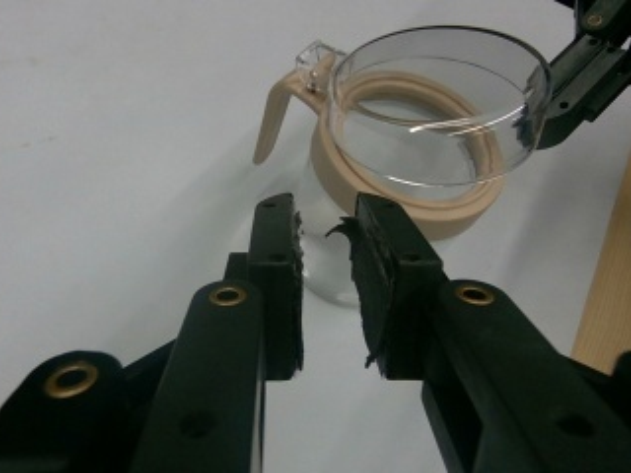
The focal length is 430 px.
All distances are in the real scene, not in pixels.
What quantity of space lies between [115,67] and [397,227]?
0.893 ft

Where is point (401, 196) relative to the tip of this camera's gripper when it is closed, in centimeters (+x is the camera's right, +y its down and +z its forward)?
(3.2, -1.0, 5.3)

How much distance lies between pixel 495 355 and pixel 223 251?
0.625 feet

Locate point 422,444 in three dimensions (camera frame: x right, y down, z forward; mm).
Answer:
(51, 100, 207)

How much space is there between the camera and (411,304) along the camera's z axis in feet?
0.270

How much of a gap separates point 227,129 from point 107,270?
0.397 ft

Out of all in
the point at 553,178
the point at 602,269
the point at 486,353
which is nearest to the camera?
the point at 486,353

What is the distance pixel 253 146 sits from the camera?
0.914 feet

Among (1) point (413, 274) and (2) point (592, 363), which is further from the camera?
(2) point (592, 363)

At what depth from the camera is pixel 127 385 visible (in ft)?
0.204

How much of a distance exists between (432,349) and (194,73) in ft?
0.925

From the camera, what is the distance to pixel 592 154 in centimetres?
35.5

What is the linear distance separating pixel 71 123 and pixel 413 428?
0.855ft

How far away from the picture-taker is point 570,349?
0.833ft

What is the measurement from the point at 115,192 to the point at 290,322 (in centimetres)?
19.5

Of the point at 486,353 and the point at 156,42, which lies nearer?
the point at 486,353

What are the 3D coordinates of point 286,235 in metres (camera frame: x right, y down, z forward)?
(-0.006, 0.000, 0.092)

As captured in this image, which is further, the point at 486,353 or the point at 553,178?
the point at 553,178

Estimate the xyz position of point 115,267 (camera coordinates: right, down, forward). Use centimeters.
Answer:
(-10.4, 1.6, 21.7)

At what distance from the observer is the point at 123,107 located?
0.887 ft

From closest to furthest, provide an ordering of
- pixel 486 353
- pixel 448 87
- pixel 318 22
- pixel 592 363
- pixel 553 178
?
pixel 486 353 < pixel 448 87 < pixel 592 363 < pixel 553 178 < pixel 318 22

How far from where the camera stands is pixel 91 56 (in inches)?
11.32

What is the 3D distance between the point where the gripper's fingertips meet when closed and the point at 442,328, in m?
0.046

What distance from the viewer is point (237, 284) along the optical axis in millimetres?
78

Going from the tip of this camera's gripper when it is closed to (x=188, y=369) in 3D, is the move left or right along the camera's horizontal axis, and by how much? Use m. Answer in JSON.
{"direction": "left", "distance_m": 0.017}

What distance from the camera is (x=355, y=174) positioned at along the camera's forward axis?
161 millimetres

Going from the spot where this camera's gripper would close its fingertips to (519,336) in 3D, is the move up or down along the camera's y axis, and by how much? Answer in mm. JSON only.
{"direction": "down", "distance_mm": 20}
